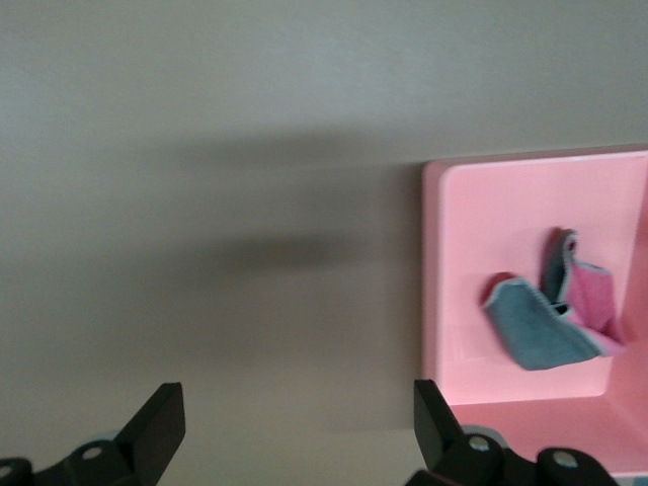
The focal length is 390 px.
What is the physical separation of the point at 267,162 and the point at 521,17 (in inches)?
10.55

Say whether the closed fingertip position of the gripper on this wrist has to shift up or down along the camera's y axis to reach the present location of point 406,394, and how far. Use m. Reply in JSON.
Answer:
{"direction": "down", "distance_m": 0.123}

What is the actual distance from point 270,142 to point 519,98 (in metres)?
0.243

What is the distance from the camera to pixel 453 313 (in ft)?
1.444

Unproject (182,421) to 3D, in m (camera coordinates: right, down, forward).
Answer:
(-0.054, 0.067, 0.147)

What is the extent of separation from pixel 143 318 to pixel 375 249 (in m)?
0.274

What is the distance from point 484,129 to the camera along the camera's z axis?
1.247ft

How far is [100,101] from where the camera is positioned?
14.67 inches

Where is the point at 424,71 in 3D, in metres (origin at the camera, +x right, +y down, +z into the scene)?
(0.092, -0.162, 0.364)

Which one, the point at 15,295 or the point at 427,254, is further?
the point at 15,295

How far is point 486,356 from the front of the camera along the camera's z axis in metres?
0.459

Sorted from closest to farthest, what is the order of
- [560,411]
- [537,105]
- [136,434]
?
1. [136,434]
2. [537,105]
3. [560,411]

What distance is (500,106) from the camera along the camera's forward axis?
1.225 ft

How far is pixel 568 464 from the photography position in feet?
0.305

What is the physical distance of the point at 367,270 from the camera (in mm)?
426

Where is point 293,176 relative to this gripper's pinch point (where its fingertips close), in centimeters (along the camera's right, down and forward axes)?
(-2.3, -12.8, 23.1)

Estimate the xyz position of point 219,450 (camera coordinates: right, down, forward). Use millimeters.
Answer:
(-139, 266, 503)

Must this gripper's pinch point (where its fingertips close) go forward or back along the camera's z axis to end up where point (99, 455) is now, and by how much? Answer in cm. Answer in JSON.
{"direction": "back", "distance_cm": 6.1}

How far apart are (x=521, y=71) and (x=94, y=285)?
0.491 metres

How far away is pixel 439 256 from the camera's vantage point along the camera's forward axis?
1.057 ft

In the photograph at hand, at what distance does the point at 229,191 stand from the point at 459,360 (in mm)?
325

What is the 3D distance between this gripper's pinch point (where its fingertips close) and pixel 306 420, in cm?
36.3

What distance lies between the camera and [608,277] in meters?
0.422

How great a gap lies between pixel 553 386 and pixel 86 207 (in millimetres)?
572

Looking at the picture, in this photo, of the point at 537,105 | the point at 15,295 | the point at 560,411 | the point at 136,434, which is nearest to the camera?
the point at 136,434

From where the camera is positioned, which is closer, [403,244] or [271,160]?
[271,160]

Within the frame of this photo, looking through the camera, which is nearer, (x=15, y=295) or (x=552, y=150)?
(x=552, y=150)
